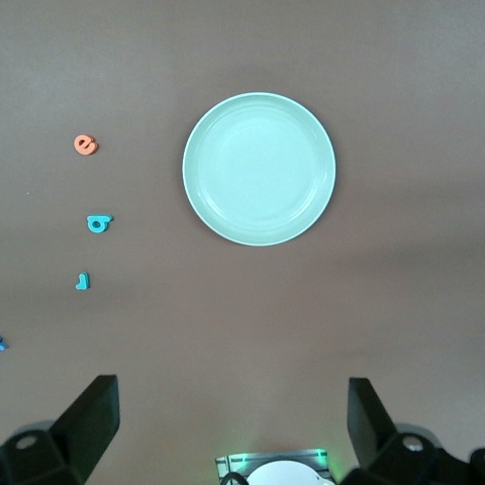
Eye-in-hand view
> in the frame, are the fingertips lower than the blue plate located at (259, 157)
Yes.
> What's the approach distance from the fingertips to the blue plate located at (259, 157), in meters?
It's 0.378 m.
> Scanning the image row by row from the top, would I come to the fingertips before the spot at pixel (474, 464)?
Yes.
